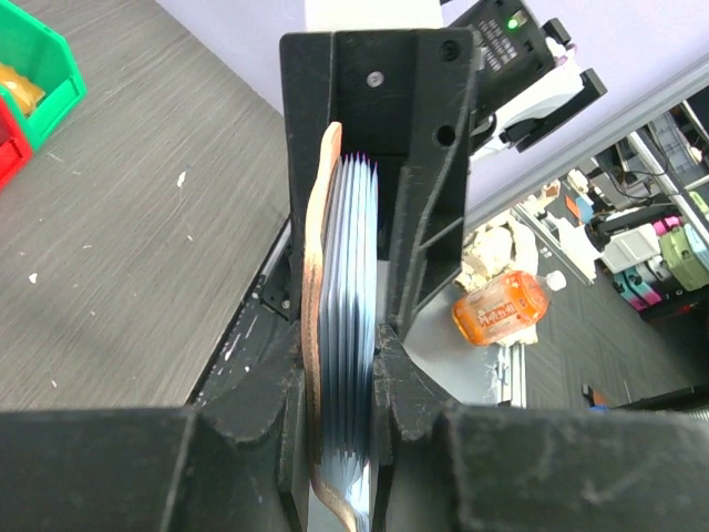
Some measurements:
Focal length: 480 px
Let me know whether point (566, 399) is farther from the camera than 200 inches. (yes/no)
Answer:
No.
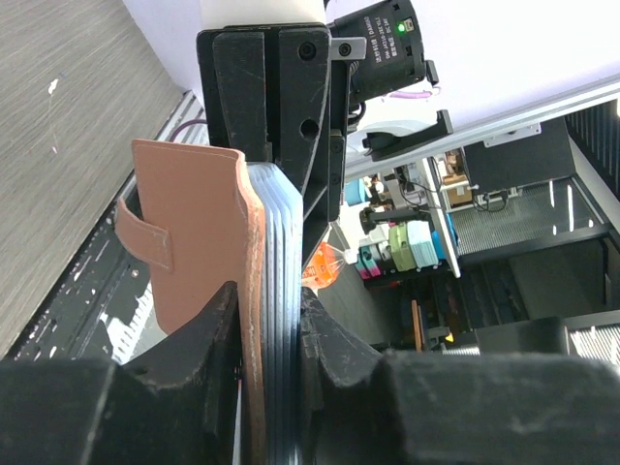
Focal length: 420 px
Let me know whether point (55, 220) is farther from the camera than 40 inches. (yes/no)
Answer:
No.
